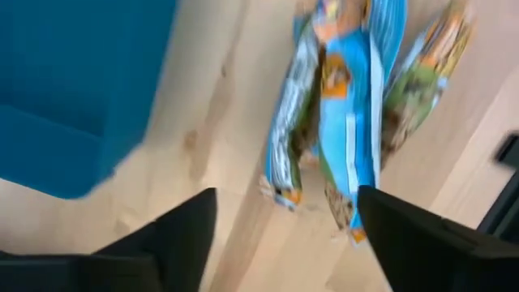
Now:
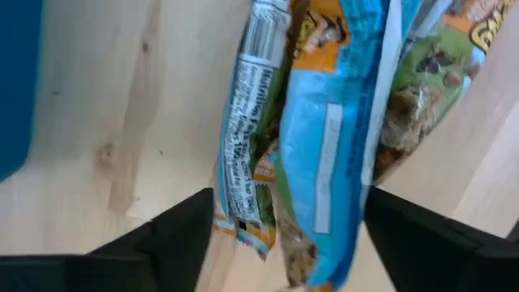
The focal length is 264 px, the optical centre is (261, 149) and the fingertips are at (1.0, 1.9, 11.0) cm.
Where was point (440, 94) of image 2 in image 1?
[417, 108]
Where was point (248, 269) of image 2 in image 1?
[281, 224]
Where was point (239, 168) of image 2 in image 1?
[281, 150]
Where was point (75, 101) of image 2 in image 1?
[176, 102]
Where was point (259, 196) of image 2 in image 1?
[292, 169]
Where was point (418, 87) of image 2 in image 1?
[404, 104]
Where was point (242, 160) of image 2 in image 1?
[282, 145]
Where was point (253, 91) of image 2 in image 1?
[292, 102]
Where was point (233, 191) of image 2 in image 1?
[276, 167]
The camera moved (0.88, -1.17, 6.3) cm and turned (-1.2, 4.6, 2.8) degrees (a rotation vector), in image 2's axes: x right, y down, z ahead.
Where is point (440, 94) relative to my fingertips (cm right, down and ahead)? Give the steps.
In image 1: (417, 108)
Lens distortion: small
With the camera's turn undone = (417, 108) rotated by (1.2, -4.6, -2.8) degrees = (388, 97)
Disparity in x = 388 − 440 = -52 px
Pixels from centre = 388 − 261 = 127 px
Depth = (focal length × move right − pixels from centre × move ahead) ÷ disparity = (264 × 0.88 − 127 × 6.3) ÷ (-52) = (232.32 − 800.1) ÷ (-52) = -567.78 ÷ (-52) = 10.9 cm
Right of the camera = (x − centre x) × depth ÷ focal length = (440 − 261) × 10.9 ÷ 264 = 7.4 cm
Down from the camera = (y − centre y) × depth ÷ focal length = (94 − 149) × 10.9 ÷ 264 = -2.3 cm
Offset = (right, down, depth) − fingertips = (7.4, -2.3, 10.9) − (1.0, 1.9, 11.0) = (6.4, -4.2, -0.1) cm
Would the fingertips close on that exact spot? no
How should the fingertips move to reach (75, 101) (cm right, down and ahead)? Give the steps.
In image 1: (176, 102)
Lens distortion: small
With the camera's turn undone = (176, 102) rotated by (1.2, -4.6, -2.8) degrees = (149, 100)
Disparity in x = 149 − 75 = 74 px
Pixels from centre = 149 − 261 = -112 px
Depth = (focal length × move right − pixels from centre × move ahead) ÷ disparity = (264 × 0.88 − (-112) × 6.3) ÷ 74 = (232.32 − (-705.6)) ÷ 74 = 937.92 ÷ 74 = 12.7 cm
Right of the camera ≈ -9.1 cm
Down from the camera ≈ -2.3 cm
Offset = (right, down, depth) − fingertips = (-9.1, -2.3, 12.7) − (1.0, 1.9, 11.0) = (-10.1, -4.2, 1.7) cm
Would the fingertips close on that exact spot? no
